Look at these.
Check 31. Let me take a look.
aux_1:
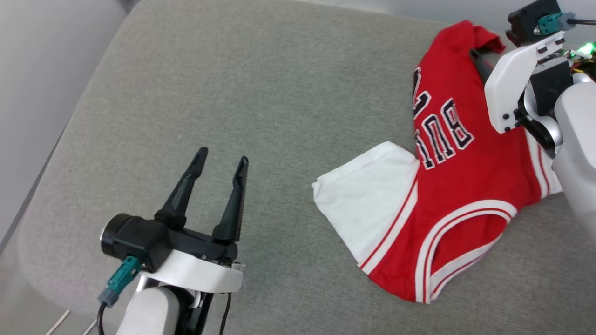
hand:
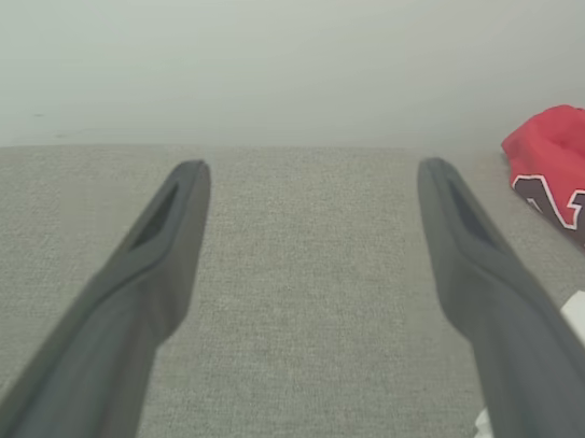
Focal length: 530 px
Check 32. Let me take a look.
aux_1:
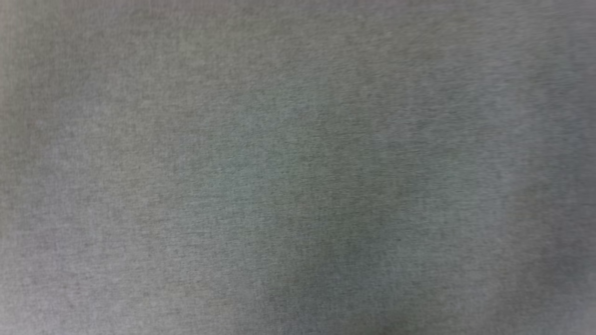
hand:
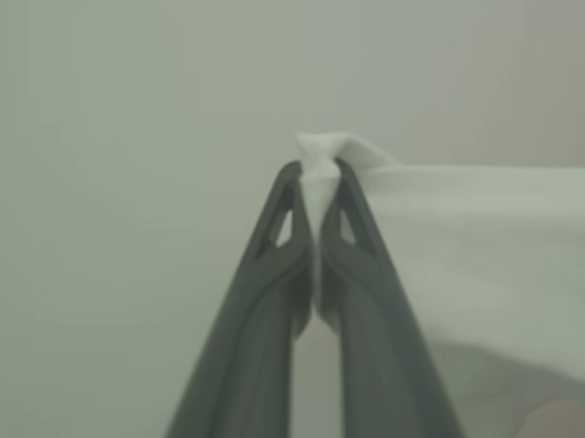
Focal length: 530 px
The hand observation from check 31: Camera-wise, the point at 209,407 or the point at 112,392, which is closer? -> the point at 112,392
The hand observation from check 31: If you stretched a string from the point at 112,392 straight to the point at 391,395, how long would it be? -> ~8.0 inches
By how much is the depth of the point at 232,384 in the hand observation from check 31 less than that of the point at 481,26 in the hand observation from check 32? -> 5.9 inches
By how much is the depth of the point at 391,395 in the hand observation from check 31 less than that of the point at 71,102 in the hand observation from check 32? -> 5.4 inches
